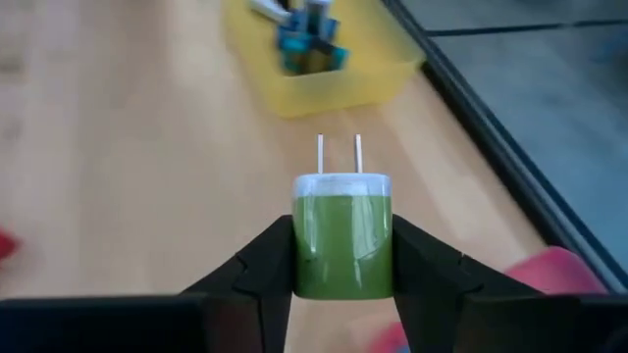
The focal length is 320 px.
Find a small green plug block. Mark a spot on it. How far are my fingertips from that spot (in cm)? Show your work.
Where the fingertips would meet: at (343, 230), depth: about 10.9 cm
Small green plug block: at (342, 240), depth: about 8.7 cm
Forward = object depth - fingertip depth = 8.7 - 10.9 = -2.2 cm
Right of the fingertips: about -0.2 cm
Down from the fingertips: about -0.1 cm
Total distance = sqrt(forward^2 + right^2 + down^2) = sqrt((-2.2)^2 + (-0.2)^2 + (-0.1)^2) = 2.2 cm
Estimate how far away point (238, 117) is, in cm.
35.4
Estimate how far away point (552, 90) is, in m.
2.068
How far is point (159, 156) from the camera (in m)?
0.309
